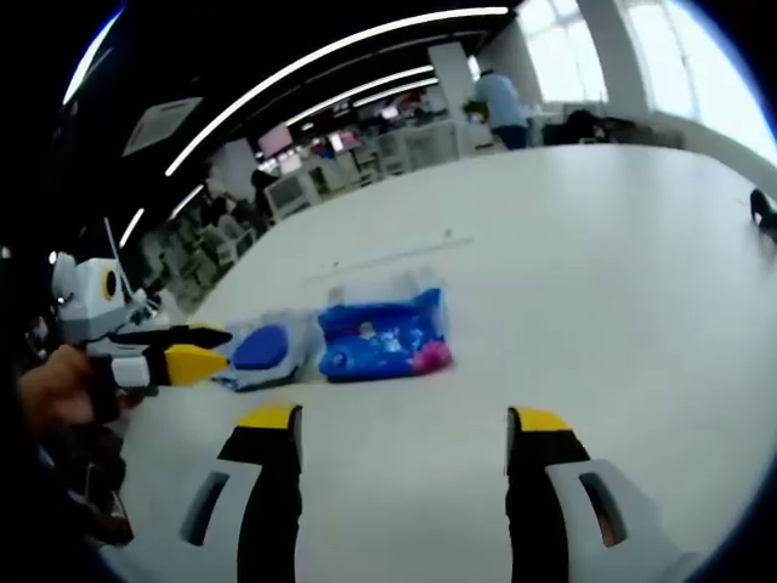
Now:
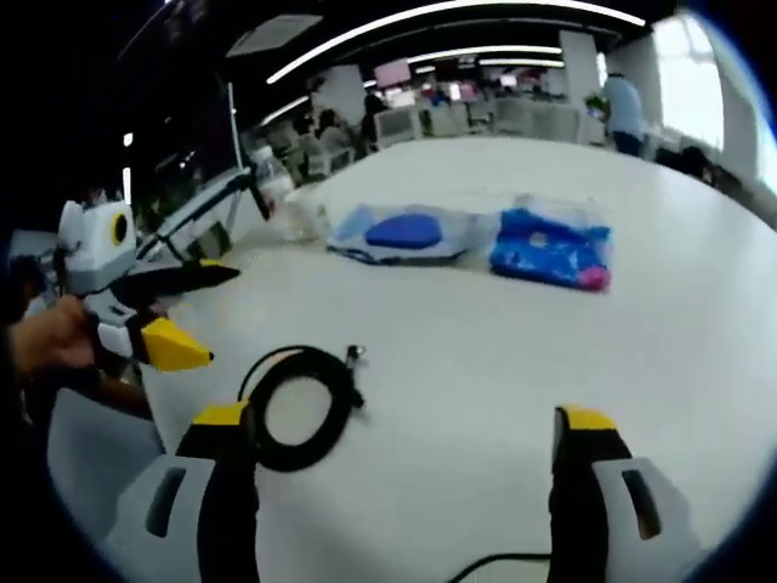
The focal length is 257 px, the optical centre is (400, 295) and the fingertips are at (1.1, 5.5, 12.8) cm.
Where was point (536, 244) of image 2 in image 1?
[365, 336]
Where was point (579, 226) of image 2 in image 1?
[408, 297]
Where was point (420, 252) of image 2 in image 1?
[271, 371]
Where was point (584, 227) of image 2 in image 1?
[414, 296]
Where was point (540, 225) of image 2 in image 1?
[363, 313]
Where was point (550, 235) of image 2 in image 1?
[377, 319]
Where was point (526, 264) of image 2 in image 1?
[354, 365]
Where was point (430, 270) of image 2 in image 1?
[283, 389]
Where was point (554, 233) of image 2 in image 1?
[383, 315]
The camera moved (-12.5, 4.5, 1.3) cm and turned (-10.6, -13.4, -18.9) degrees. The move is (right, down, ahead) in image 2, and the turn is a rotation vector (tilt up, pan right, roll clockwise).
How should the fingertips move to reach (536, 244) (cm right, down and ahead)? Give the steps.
Match in image 1: (365, 336)
Lens distortion: too large to triangulate
Estimated depth ≈ 24.5 cm
Right of the camera ≈ 14.5 cm
Down from the camera ≈ -5.5 cm
From the fingertips = (right, down, depth) - fingertips = (14.5, -5.5, 24.5) - (1.1, 5.5, 12.8) = (13.4, -11.0, 11.7) cm
Would the fingertips close on that exact spot? no
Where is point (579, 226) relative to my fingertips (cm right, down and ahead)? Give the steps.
Match in image 1: (408, 297)
Lens distortion: too large to triangulate
Estimated depth ≈ 22.3 cm
Right of the camera ≈ 19.5 cm
Down from the camera ≈ -7.5 cm
From the fingertips = (right, down, depth) - fingertips = (19.5, -7.5, 22.3) - (1.1, 5.5, 12.8) = (18.4, -13.0, 9.5) cm
Would the fingertips close on that exact spot? no
